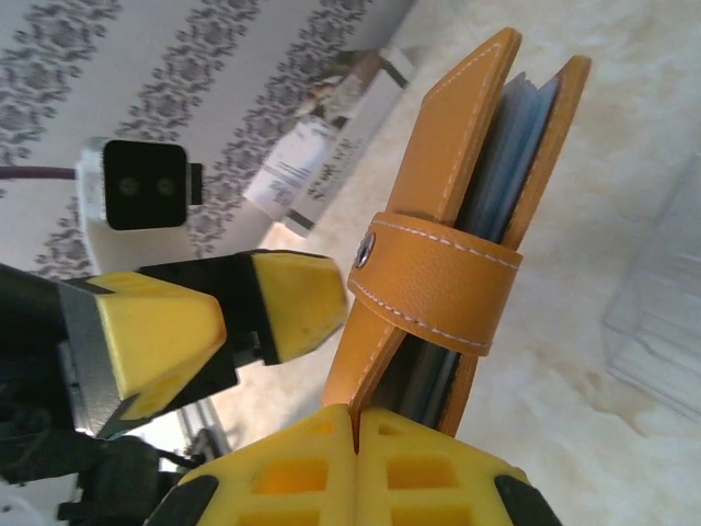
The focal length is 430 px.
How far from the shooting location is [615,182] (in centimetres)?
31.2

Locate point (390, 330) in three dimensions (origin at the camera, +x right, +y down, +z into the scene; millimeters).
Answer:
(8, 13, 86)

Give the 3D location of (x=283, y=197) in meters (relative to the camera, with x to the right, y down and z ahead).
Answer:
(-0.092, -0.095, 0.588)

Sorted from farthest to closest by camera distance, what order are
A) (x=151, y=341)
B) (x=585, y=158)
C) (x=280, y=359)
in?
(x=585, y=158)
(x=280, y=359)
(x=151, y=341)

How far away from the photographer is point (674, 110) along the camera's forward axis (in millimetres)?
304

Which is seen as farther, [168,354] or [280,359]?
[280,359]

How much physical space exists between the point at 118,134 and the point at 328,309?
529mm

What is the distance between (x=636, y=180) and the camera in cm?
30.1

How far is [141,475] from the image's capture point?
38.8 centimetres

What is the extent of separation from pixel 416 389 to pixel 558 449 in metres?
0.223

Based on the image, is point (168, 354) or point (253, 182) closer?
point (168, 354)

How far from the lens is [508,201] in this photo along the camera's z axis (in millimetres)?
86

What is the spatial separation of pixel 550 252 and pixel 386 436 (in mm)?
289

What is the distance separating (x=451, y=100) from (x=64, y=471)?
333 mm

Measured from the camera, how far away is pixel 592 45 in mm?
381

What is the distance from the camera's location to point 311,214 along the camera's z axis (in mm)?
570

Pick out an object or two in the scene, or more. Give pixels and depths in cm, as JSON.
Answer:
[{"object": "little strap", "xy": [438, 290], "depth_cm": 8.1}]

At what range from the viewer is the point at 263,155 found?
2.250 feet
